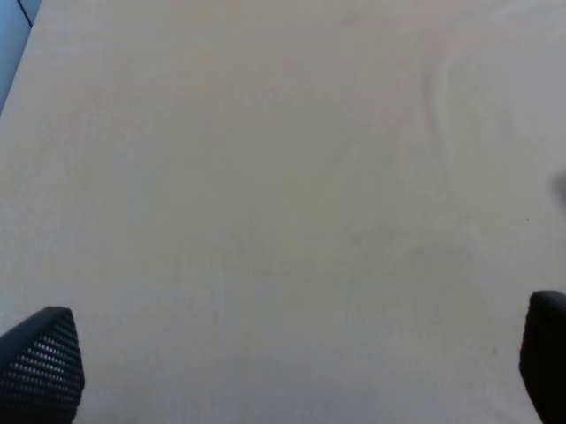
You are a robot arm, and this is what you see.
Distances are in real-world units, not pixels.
The straight-line distance between the spot at pixel column 13, row 97 and the spot at pixel column 360, row 367 is 40.0 cm.
The straight-line distance between the spot at pixel column 0, row 329 and the spot at pixel column 538, row 251 is 38.8 cm.
The straight-line distance between the spot at pixel column 462, row 177 and the spot at pixel column 54, row 299 is 32.7 cm.
In camera coordinates, the spot at pixel column 13, row 97 has a depth of 51.0 cm.
From the viewpoint of this photo, the spot at pixel column 360, row 367 is 35.7 cm away.
